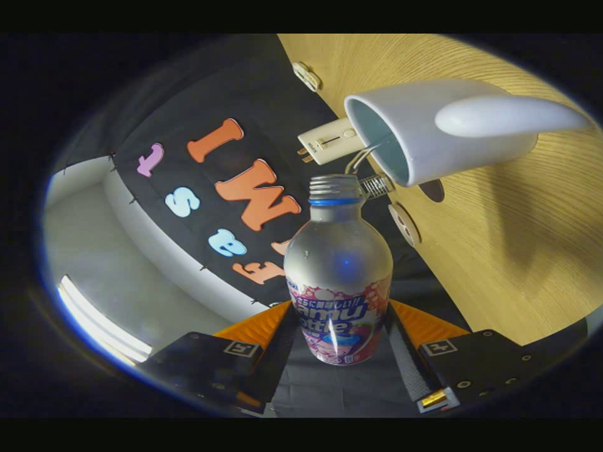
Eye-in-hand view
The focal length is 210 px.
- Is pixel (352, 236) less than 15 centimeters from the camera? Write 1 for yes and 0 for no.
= 1
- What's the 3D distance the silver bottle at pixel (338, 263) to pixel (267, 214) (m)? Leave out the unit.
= 0.981
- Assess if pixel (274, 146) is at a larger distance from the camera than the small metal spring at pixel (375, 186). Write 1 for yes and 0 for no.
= 1
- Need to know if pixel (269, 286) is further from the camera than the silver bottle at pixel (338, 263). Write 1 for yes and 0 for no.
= 1
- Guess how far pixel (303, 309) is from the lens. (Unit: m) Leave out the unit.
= 0.111
